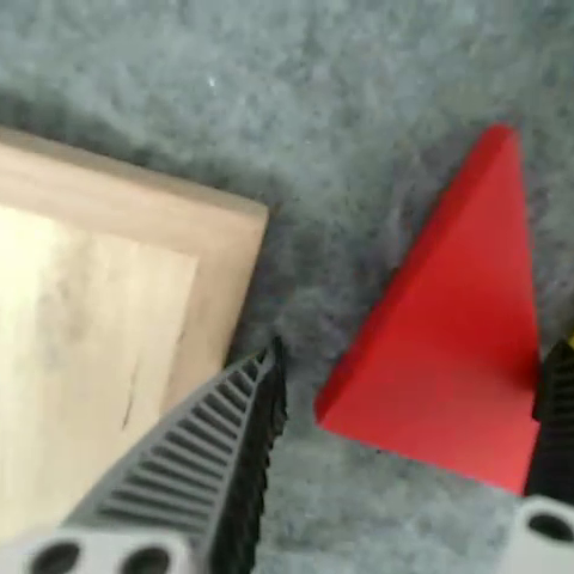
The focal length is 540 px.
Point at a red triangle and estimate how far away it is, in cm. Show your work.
Location: (434, 382)
Edge pixels: (415, 458), (517, 142)
Apparent size = √((517 − 415)² + (458 − 142)²) = 332 px
True size ≈ 6.8 cm
Distance from the camera = focal length × true size ÷ apparent size = 540 × 6.8 ÷ 332 = 11.1 cm
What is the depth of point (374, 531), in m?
0.141
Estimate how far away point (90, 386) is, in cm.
11.2
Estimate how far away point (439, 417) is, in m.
0.116
